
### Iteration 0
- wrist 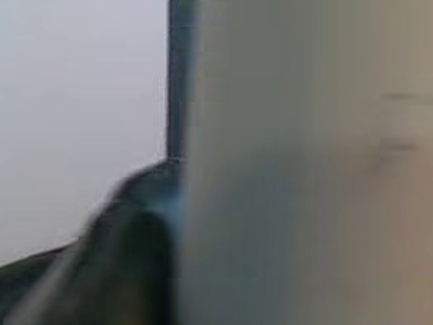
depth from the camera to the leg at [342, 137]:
6 cm

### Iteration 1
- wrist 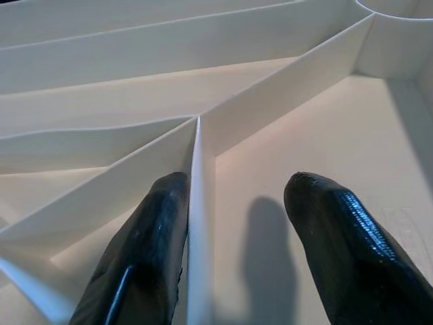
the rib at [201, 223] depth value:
9 cm
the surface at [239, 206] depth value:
12 cm
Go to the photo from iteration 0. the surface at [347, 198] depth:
6 cm
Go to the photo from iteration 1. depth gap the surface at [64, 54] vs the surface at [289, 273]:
7 cm

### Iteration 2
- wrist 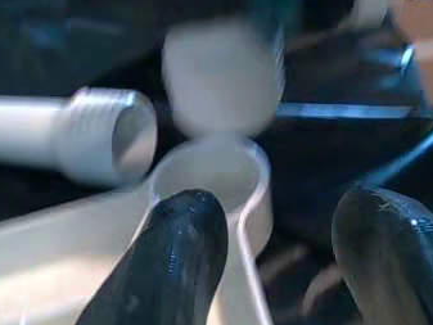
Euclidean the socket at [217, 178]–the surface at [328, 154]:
6 cm
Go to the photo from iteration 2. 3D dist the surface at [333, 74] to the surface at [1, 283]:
21 cm
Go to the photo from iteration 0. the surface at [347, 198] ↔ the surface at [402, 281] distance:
1 cm

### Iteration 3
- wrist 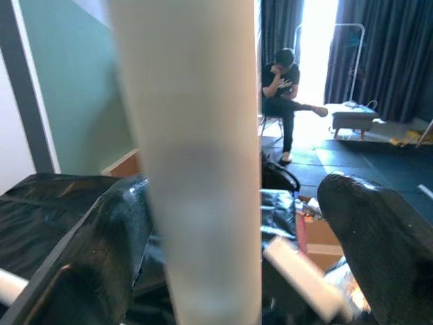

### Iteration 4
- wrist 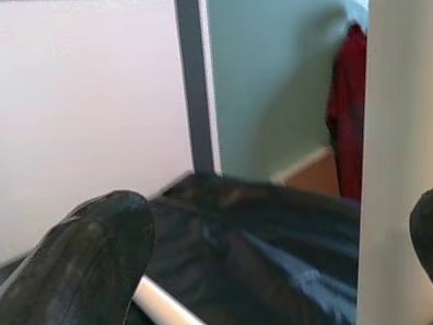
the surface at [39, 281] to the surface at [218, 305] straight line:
49 cm
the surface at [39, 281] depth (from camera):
6 cm
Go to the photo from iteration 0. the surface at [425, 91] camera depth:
6 cm
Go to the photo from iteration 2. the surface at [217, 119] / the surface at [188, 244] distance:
15 cm
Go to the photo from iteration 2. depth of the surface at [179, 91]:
22 cm
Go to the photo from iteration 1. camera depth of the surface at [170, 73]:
18 cm
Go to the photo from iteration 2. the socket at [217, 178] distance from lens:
26 cm
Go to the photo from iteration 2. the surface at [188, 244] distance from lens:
8 cm
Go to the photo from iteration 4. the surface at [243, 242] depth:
68 cm
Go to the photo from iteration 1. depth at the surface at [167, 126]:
12 cm
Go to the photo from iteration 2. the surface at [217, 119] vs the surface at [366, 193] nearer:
the surface at [366, 193]
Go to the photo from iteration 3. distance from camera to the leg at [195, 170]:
7 cm
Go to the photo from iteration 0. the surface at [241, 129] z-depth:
7 cm
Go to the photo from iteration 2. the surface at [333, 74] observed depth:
31 cm
